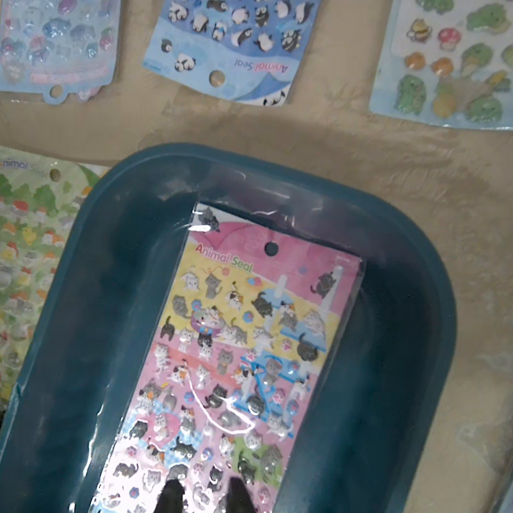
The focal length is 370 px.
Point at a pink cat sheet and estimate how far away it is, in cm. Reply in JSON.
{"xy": [251, 319], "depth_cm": 21.7}
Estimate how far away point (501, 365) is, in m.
0.19
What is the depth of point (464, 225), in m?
0.20
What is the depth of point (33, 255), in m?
0.26
